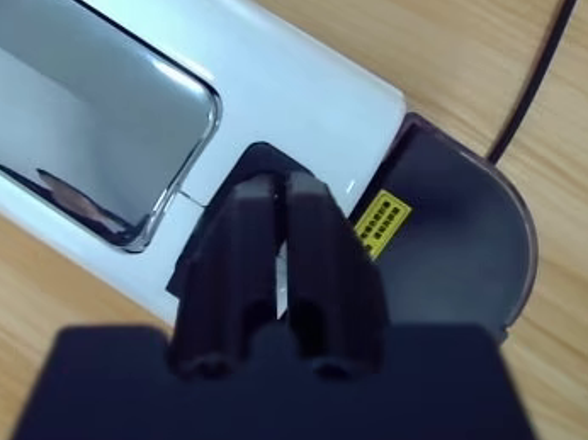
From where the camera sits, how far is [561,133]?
0.33m

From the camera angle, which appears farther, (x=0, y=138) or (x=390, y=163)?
(x=390, y=163)

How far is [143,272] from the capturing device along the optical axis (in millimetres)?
132

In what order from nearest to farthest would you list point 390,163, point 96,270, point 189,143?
1. point 189,143
2. point 96,270
3. point 390,163

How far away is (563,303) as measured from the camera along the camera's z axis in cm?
34.5

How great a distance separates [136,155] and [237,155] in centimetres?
2.5

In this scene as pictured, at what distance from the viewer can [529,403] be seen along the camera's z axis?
0.36 metres

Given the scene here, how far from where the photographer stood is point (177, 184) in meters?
0.12

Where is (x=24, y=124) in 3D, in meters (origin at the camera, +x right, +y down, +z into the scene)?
(-0.068, -0.024, 0.124)

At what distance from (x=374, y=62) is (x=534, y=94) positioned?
101 millimetres

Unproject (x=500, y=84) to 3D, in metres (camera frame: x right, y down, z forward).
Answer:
(0.130, -0.086, 0.323)

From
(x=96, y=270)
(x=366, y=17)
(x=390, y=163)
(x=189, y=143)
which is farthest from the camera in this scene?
(x=366, y=17)

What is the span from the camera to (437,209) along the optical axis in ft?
0.56

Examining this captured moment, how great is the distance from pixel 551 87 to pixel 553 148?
0.04 metres

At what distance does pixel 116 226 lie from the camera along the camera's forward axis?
0.13 meters

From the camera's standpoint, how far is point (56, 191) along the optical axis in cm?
12.8

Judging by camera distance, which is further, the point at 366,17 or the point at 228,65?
the point at 366,17

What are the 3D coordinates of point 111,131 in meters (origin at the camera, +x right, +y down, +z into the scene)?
(-0.045, -0.022, 0.121)

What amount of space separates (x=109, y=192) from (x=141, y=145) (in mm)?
15

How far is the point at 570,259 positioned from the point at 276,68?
0.29m

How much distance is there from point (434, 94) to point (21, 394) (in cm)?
38.7

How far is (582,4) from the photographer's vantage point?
0.31 meters
